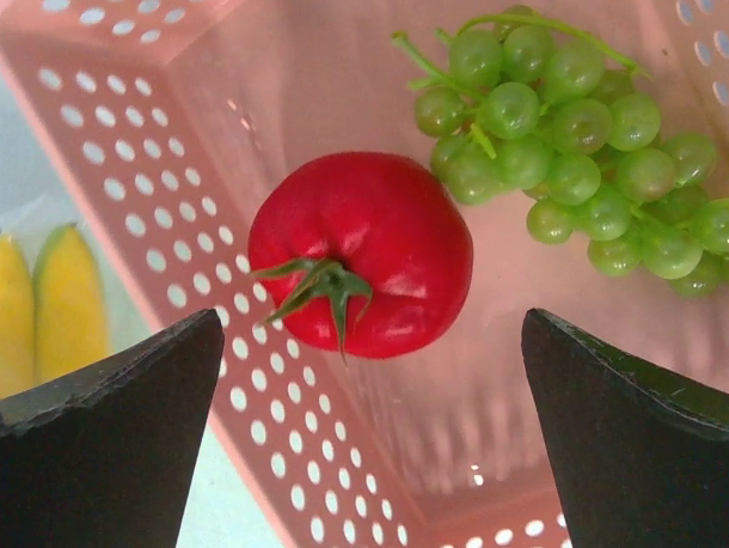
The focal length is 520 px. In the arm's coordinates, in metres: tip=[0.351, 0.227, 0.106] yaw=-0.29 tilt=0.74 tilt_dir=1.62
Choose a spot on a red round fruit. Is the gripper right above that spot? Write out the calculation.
Red round fruit: pixel (359, 250)
Where the gripper would land: (391, 302)
Error right in the image ≈ -0.010 m
Error up in the image ≈ 0.017 m
Image right, in the arm's axes = (cos(yaw), sin(yaw)) = (cos(-0.29), sin(-0.29)) = (0.958, -0.286)
Image up, in the arm's axes = (-sin(yaw), cos(yaw)) = (0.286, 0.958)
Move = error right · image right + error up · image up = -0.010 · (0.958, -0.286) + 0.017 · (0.286, 0.958) = (-0.005, 0.019) m
New position = tip + move = (0.351, 0.227) + (-0.005, 0.019) = (0.346, 0.246) m
Distance to move = √((-0.005)² + 0.019²) = 0.01965 m
Lined up (within 0.02 m)? 0.01965 < 0.02, so yes
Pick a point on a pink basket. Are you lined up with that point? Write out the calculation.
Pink basket: pixel (138, 189)
Where the gripper would land: (391, 302)
Error right in the image ≈ -0.101 m
Error up in the image ≈ 0.035 m
Image right, in the arm's axes = (cos(yaw), sin(yaw)) = (cos(-0.29), sin(-0.29)) = (0.958, -0.286)
Image up, in the arm's axes = (-sin(yaw), cos(yaw)) = (0.286, 0.958)
Move = error right · image right + error up · image up = -0.101 · (0.958, -0.286) + 0.035 · (0.286, 0.958) = (-0.087, 0.062) m
New position = tip + move = (0.351, 0.227) + (-0.087, 0.062) = (0.264, 0.289) m
Distance to move = √((-0.087)² + 0.062²) = 0.107 m
Lined up (within 0.02 m)? 0.107 ≥ 0.02, so no
